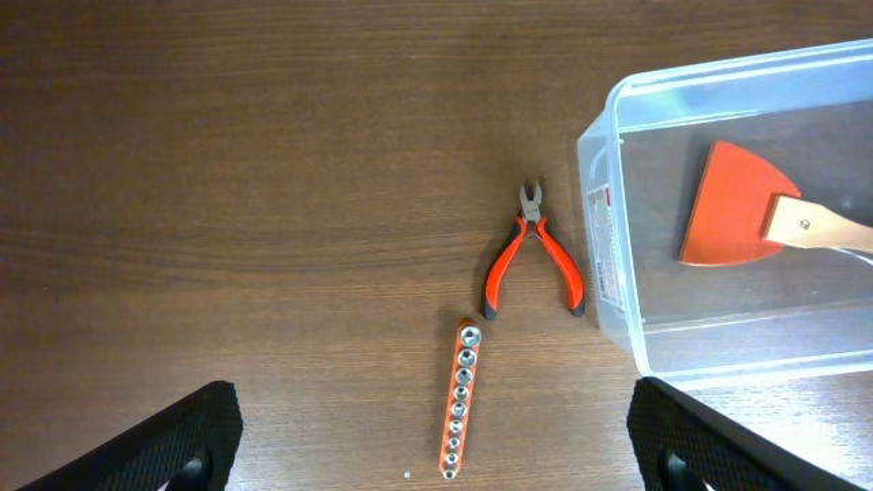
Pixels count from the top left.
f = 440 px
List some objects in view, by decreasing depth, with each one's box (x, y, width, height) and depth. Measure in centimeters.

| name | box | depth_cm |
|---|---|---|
| clear plastic box | [577, 40, 296, 349] | 35.3 |
| red pliers | [482, 183, 103, 136] | 34.6 |
| orange scraper | [679, 142, 194, 124] | 34.6 |
| orange socket rail | [439, 319, 43, 161] | 34.4 |

